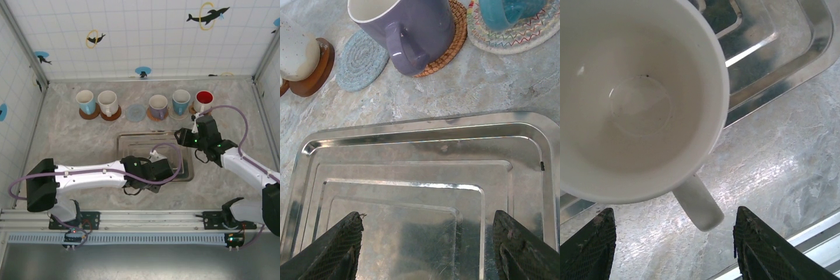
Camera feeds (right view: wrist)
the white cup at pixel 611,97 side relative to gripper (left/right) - Left.
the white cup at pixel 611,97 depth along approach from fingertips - 9.0 cm.
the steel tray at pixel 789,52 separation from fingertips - 16.5 cm.
